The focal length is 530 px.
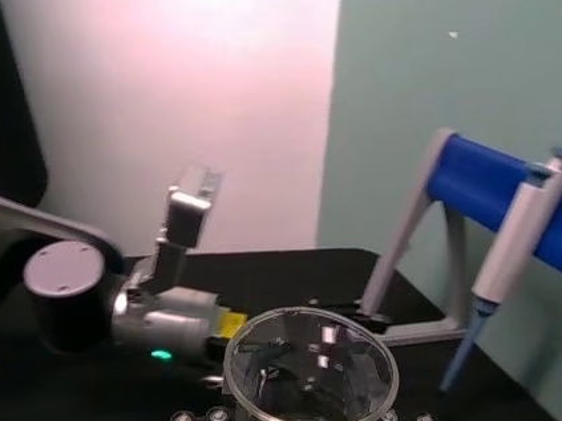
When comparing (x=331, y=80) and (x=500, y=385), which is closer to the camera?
(x=500, y=385)

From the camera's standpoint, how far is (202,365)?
42.3 centimetres

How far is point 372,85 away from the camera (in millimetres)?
937

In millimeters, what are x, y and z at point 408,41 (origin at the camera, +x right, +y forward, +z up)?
(199, 817, 264)

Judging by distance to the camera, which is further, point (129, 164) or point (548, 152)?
point (129, 164)

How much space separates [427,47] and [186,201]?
0.58m

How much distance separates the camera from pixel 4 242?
0.41 metres

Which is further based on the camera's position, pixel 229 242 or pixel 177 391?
pixel 229 242

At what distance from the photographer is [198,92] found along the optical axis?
1044 mm

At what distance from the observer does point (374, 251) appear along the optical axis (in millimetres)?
952

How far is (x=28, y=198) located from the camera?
83.8 cm

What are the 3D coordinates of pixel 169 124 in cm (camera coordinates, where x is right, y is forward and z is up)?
(-22.5, 105.4, 17.4)

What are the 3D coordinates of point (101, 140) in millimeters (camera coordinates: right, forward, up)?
(-356, 1034, 140)

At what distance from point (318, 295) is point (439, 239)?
0.629 feet

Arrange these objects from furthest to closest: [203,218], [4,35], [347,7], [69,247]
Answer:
[347,7] → [4,35] → [69,247] → [203,218]

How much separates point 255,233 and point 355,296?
46.6cm

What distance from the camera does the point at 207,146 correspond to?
1.09 m

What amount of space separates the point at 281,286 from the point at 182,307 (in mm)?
366

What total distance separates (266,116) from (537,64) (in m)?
0.61

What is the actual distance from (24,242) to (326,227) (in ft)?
2.64

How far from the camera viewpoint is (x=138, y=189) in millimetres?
1089

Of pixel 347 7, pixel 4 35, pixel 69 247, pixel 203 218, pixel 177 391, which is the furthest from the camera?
pixel 347 7

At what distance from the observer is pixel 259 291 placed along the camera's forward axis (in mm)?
749
